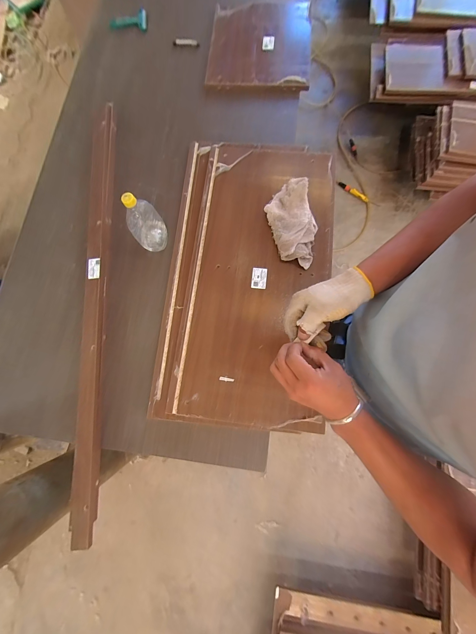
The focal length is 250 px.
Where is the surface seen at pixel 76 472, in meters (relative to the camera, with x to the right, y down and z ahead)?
(-0.385, 0.370, 0.589)

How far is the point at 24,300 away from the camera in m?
0.731

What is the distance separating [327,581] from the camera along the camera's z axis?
107.4 cm

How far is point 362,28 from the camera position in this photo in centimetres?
175.8

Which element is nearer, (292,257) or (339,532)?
(292,257)

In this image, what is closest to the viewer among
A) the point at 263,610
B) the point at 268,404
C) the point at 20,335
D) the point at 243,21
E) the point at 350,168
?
the point at 268,404

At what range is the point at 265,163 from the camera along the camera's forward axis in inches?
30.36

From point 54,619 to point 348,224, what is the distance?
7.691 feet

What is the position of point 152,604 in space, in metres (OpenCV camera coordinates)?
(-0.371, 1.257, 1.078)

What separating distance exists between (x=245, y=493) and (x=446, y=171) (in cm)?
173.4

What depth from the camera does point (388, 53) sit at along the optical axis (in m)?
1.218

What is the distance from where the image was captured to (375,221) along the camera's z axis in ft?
4.602

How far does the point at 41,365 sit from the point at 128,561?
1047mm

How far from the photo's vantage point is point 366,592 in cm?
104.3

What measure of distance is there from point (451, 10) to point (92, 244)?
2.104 meters

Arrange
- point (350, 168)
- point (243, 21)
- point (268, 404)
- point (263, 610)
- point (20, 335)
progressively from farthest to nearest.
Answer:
point (350, 168)
point (263, 610)
point (243, 21)
point (20, 335)
point (268, 404)

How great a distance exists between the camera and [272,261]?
0.701 meters

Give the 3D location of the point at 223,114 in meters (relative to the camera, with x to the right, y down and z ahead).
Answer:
(-0.051, -0.716, 0.873)

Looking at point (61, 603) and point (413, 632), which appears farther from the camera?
point (61, 603)

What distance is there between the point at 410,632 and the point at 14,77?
3.526m

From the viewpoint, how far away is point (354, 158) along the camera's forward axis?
150.3 cm

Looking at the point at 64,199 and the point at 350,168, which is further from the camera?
the point at 350,168

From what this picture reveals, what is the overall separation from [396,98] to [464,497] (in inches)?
63.48
